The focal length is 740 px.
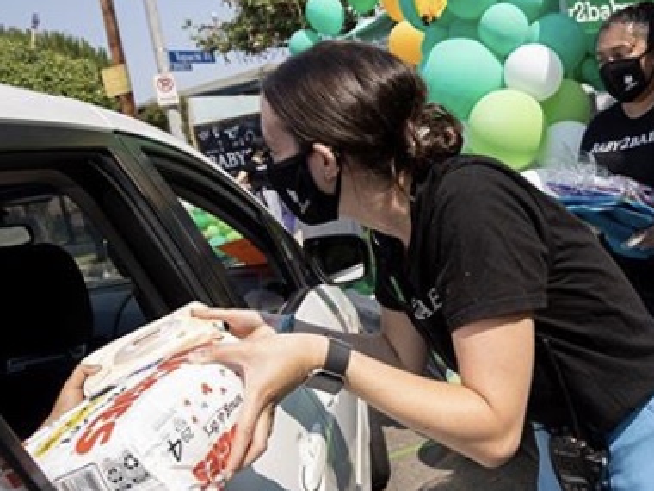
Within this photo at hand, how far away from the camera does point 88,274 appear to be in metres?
2.03

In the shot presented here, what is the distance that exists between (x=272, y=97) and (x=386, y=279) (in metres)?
0.41

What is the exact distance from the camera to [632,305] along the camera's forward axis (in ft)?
4.13

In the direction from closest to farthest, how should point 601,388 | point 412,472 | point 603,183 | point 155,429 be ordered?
point 155,429 → point 601,388 → point 603,183 → point 412,472

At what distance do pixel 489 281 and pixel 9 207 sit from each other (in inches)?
48.2

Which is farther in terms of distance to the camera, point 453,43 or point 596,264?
point 453,43

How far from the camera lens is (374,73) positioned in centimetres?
123

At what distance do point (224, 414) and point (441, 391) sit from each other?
0.31m

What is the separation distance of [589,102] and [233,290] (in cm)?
311

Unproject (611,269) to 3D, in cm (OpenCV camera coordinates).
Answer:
(50, 4, 124)

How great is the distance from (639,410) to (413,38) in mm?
4375

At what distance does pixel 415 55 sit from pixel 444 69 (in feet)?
3.99

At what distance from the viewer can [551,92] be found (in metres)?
4.02

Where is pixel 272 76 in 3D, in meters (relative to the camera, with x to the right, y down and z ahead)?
(-0.09, -0.29, 1.31)

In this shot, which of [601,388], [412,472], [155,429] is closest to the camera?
[155,429]

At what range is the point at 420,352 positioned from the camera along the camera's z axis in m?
1.56

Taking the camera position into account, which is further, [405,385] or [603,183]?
[603,183]

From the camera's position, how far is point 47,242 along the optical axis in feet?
6.32

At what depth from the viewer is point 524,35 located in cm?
422

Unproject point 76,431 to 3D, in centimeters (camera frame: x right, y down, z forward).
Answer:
(-32, 24, 101)

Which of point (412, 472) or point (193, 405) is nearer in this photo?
point (193, 405)

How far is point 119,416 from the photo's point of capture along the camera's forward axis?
97 cm

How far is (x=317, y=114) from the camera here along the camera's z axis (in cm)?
121
